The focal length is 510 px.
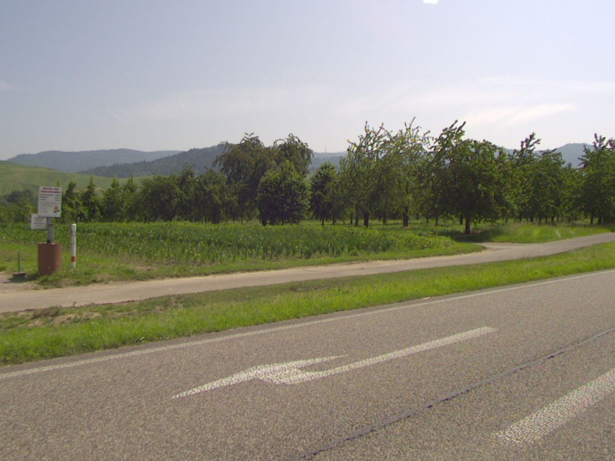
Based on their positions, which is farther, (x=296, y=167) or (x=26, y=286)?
(x=296, y=167)

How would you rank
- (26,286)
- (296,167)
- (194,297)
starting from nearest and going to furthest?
1. (194,297)
2. (26,286)
3. (296,167)

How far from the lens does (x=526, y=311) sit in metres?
8.57

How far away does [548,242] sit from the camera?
110 feet

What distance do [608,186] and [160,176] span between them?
46.0 meters

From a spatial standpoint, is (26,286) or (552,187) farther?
(552,187)

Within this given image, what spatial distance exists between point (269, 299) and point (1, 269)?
941cm

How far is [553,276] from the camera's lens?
1361cm

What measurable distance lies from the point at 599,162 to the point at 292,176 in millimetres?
29619

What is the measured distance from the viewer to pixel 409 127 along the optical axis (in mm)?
51161

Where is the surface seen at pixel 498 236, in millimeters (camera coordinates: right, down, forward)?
(12993, 360, 36252)

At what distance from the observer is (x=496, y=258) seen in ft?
78.6

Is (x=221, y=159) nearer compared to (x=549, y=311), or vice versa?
(x=549, y=311)

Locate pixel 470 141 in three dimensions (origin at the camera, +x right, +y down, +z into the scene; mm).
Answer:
(11583, -6136, 37585)

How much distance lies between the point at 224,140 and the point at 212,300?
2001 inches

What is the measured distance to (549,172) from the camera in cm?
5557

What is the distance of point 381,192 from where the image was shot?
41.4 m

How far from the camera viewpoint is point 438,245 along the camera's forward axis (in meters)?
28.4

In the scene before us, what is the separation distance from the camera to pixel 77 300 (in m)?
10.9

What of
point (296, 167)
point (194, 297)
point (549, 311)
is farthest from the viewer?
point (296, 167)

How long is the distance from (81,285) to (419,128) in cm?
4317

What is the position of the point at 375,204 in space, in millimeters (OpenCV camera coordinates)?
(5271, -1984, 40819)

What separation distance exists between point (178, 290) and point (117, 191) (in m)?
65.8
